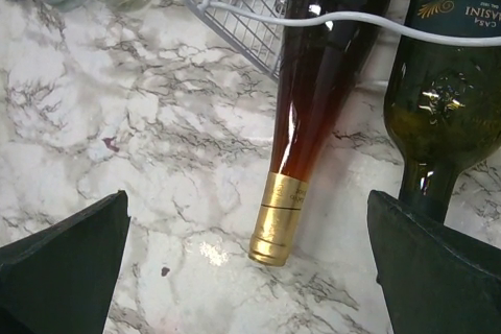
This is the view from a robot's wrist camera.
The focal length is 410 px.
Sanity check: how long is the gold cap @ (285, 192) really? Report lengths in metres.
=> close to 0.061 metres
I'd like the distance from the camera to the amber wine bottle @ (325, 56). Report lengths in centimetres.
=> Depth: 27.1 centimetres.
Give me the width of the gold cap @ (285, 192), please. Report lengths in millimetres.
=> 27 millimetres
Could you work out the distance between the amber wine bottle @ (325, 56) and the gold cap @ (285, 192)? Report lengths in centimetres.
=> Estimated: 9.5 centimetres.
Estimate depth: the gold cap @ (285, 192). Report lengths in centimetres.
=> Around 27.9 centimetres.
